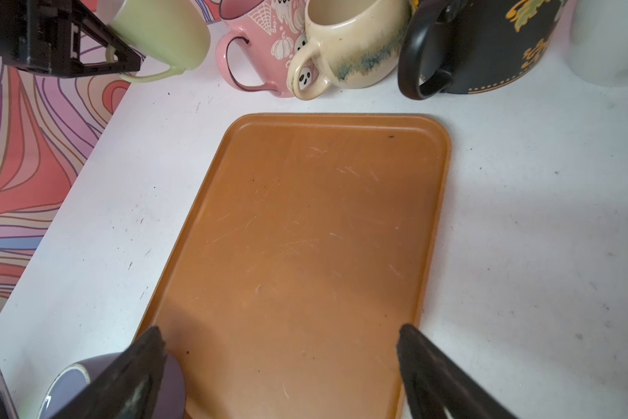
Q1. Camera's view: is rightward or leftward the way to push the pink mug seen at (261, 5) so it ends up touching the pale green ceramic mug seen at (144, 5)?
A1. Leftward.

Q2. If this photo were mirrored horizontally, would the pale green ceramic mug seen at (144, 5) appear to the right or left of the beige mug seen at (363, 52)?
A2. Right.

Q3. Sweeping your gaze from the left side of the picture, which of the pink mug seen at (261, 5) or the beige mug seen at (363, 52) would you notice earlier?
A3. The pink mug.

